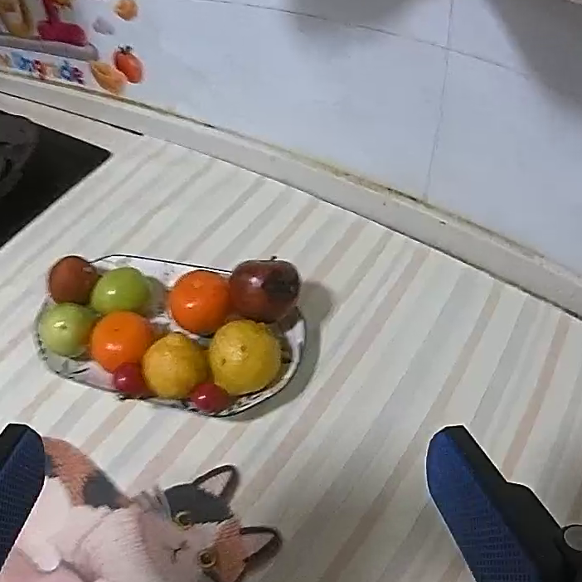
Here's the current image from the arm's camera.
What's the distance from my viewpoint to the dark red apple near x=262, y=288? Relative to the camera, the dark red apple near x=262, y=288 sits at a depth of 44 cm.
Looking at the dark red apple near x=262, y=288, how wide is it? From the image, the width of the dark red apple near x=262, y=288 is estimated at 6 cm.
